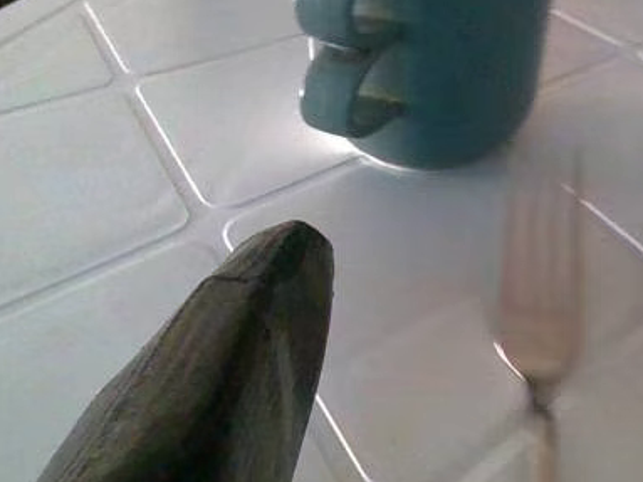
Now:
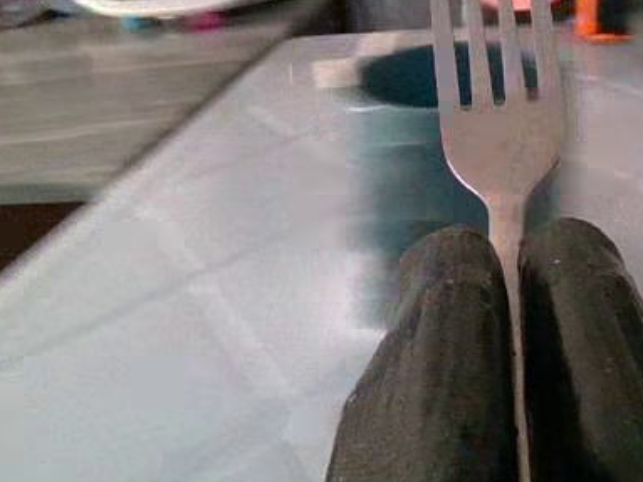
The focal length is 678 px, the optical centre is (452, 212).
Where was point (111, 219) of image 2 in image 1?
[49, 13]
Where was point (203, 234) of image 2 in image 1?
[149, 40]
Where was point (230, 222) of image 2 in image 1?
[180, 32]
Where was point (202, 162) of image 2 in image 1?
out of view
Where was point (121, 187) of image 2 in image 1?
out of view
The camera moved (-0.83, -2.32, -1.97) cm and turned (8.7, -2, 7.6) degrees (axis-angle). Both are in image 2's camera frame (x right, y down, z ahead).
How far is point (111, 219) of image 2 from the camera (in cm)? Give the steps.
Same point in image 1: (49, 13)
Lens distortion: small
Without the rotation = (49, 13) rotated by (-8.7, 2, -7.6) degrees = (75, 174)
Shift in y = 174 - 219 = -45 px
Pixels from centre = 174 - 212 = -38 px
Depth = (focal length * move down - pixels from centre * move ahead) / shift = (678 * (-2.32) - (-38) * (-1.97)) / (-45) = (-1572.96 - 74.86) / (-45) = -1647.82 / (-45) = 36.6 cm
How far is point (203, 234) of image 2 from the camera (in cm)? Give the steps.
Same point in image 1: (149, 40)
Lens distortion: small
Without the rotation = (149, 40) rotated by (-8.7, 2, -7.6) degrees = (171, 186)
Shift in y = 186 - 234 = -48 px
Pixels from centre = 186 - 212 = -26 px
Depth = (focal length * move down - pixels from centre * move ahead) / shift = (678 * (-2.32) - (-26) * (-1.97)) / (-48) = (-1572.96 - 51.22) / (-48) = -1624.18 / (-48) = 33.8 cm
